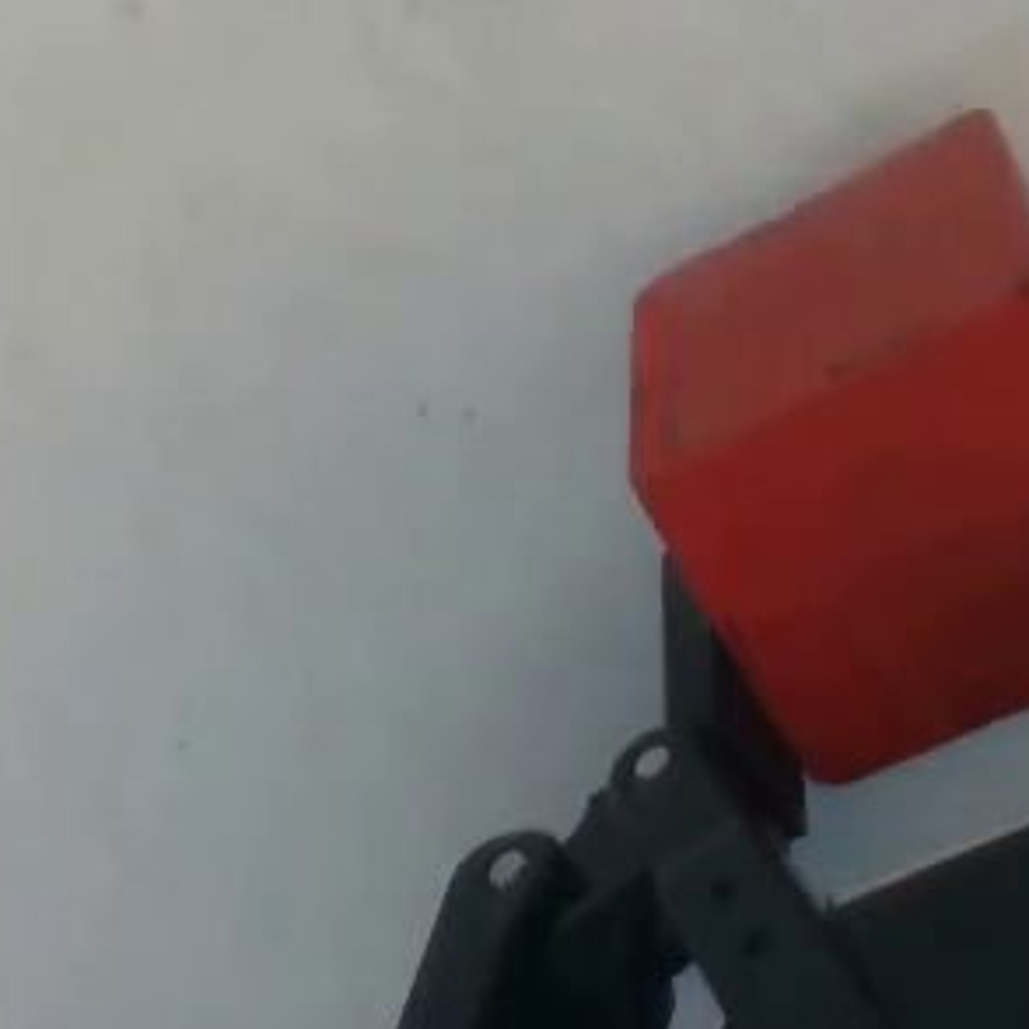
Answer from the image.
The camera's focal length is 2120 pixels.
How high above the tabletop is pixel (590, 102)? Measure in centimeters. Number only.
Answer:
0.0
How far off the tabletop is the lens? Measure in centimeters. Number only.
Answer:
28.3
